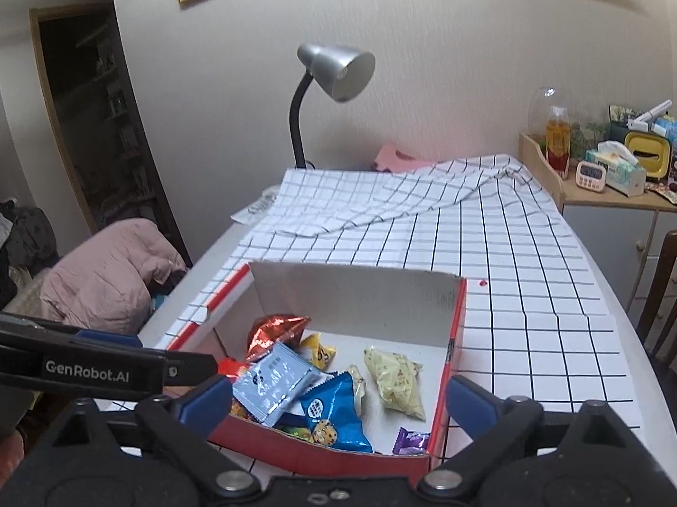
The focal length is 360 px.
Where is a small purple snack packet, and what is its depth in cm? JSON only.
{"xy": [409, 443], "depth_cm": 32.3}
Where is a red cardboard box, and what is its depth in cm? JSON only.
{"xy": [409, 312], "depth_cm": 41.2}
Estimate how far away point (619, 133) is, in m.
0.667
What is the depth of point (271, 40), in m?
0.826
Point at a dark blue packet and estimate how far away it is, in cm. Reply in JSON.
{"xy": [336, 426], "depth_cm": 30.7}
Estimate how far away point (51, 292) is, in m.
0.856
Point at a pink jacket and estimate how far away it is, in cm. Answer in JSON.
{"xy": [96, 289], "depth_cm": 88.5}
